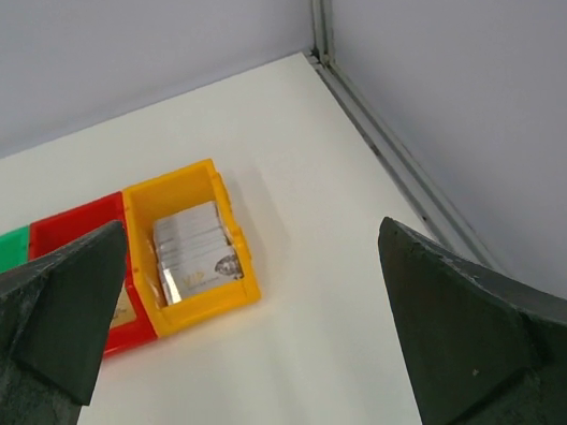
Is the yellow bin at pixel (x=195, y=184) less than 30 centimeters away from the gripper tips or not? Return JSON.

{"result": false}

